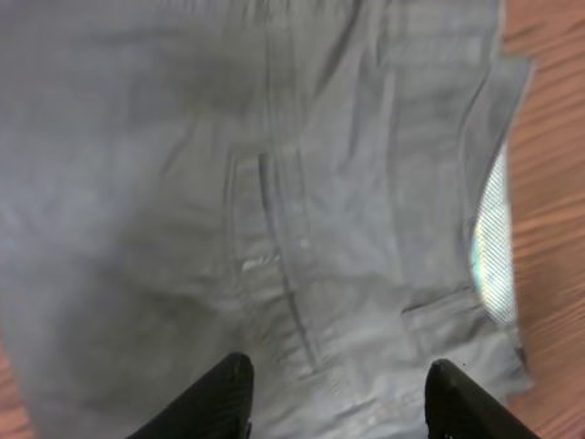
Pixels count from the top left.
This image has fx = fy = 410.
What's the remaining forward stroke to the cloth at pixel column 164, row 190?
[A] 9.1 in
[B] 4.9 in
B
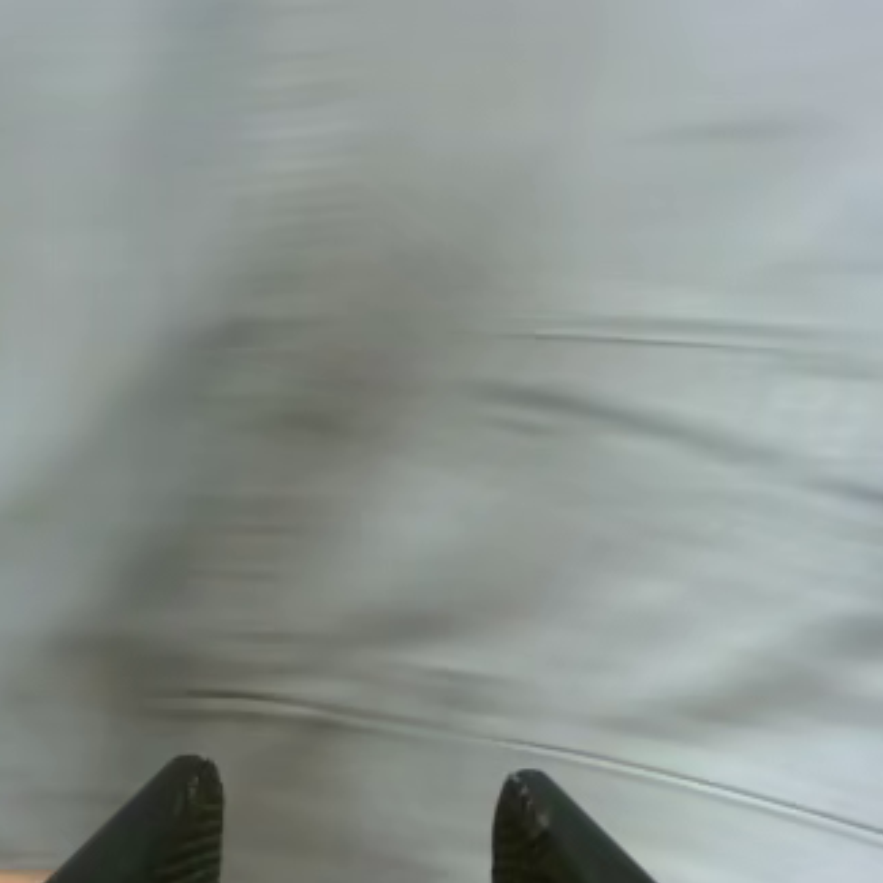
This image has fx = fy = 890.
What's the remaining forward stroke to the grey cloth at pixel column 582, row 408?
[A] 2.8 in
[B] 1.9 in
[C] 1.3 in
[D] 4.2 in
D
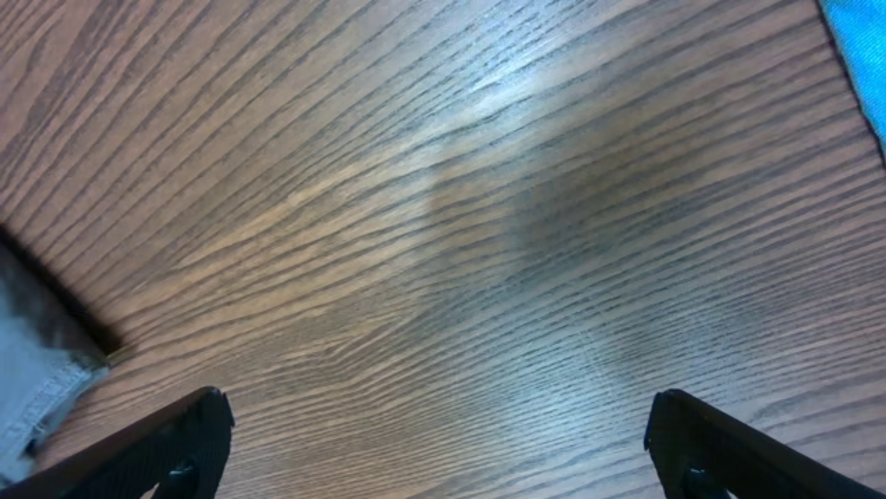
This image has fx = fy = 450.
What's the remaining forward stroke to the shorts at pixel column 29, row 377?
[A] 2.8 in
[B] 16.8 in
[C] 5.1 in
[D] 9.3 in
C
